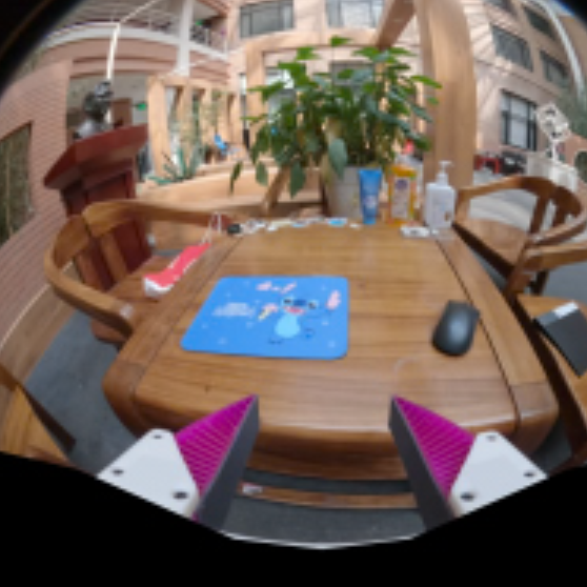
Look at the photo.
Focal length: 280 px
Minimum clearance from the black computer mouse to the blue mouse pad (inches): 5.0 inches
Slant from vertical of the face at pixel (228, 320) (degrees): 90°
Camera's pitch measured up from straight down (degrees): 56°
